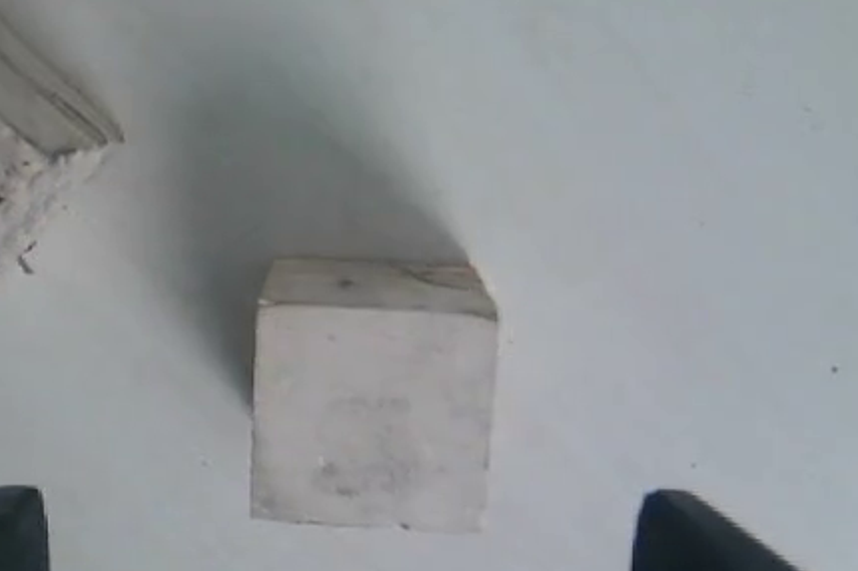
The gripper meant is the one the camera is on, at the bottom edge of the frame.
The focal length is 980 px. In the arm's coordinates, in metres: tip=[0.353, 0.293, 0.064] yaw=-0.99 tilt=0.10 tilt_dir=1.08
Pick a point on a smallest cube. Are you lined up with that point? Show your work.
Smallest cube: pixel (374, 386)
Going straight down, the gripper lands at: (343, 414)
Offset right in the picture ≈ 0.005 m
Offset up in the picture ≈ 0.005 m
Picture right, in the arm's axes = (cos(yaw), sin(yaw)) = (cos(-0.99), sin(-0.99)) = (0.549, -0.836)
Picture up, in the arm's axes = (-sin(yaw), cos(yaw)) = (0.836, 0.549)
Move = offset right * picture right + offset up * picture up = 0.005 * (0.549, -0.836) + 0.005 * (0.836, 0.549) = (0.007, -0.001) m
Goal = tip + move = (0.353, 0.293) + (0.007, -0.001) = (0.360, 0.292) m
Length of the move = sqrt(0.007^2 + (-0.001)^2) = 0.007 m
Lined up (within 0.02 m)? 0.007 < 0.02, so yes
